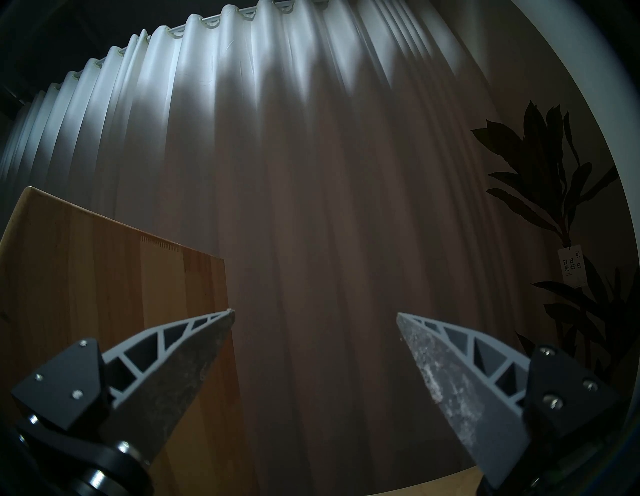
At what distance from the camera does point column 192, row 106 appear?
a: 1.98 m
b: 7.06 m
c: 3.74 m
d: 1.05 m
d
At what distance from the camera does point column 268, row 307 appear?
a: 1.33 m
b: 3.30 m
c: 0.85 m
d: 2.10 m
c
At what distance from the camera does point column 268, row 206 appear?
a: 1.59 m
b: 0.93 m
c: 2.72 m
b
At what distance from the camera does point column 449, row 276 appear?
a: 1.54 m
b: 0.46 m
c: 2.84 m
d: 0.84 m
d
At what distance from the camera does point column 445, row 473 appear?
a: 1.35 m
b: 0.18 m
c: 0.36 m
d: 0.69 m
d
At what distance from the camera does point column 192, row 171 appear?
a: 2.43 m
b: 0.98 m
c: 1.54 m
b
